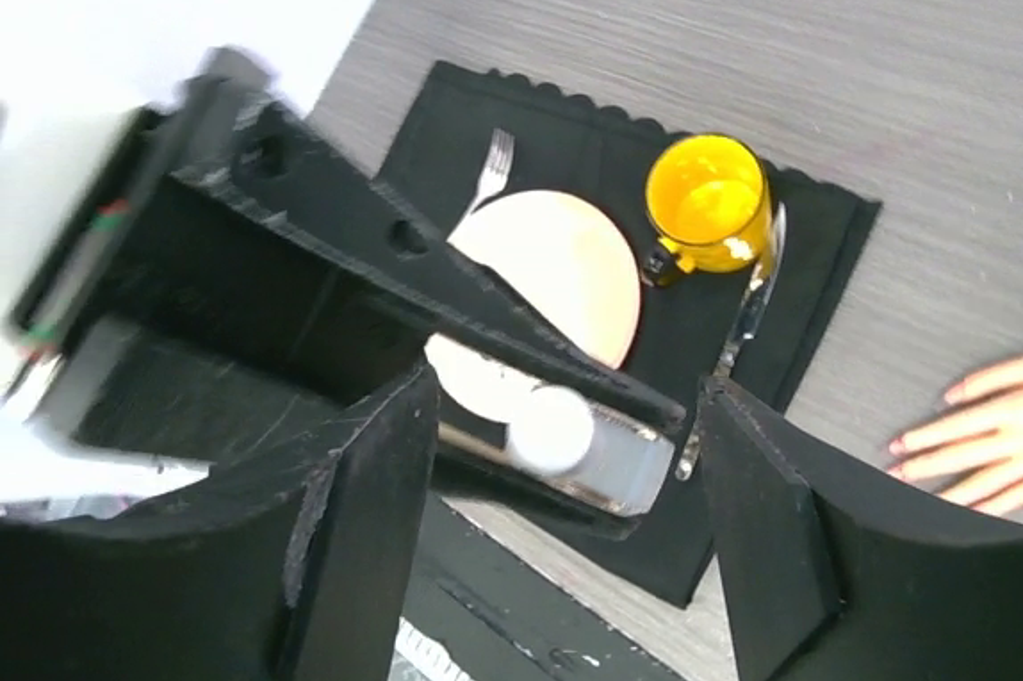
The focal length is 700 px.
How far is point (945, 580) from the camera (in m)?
0.052
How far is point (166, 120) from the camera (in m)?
0.136
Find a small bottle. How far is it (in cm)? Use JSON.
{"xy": [592, 453], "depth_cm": 15.3}
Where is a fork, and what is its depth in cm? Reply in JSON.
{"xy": [501, 152], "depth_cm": 67.6}
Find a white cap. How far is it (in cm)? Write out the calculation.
Location: (553, 423)
Opposite edges: (533, 473), (567, 389)
Apparent size = sqrt((567 - 533)^2 + (473 - 389)^2) = 91 px
Physical size: about 2.0 cm
Distance from the camera = focal length * physical size / apparent size = 700 * 2.0 / 91 = 15.4 cm
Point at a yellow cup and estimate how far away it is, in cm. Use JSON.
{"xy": [706, 188], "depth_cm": 58.5}
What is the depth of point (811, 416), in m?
0.533
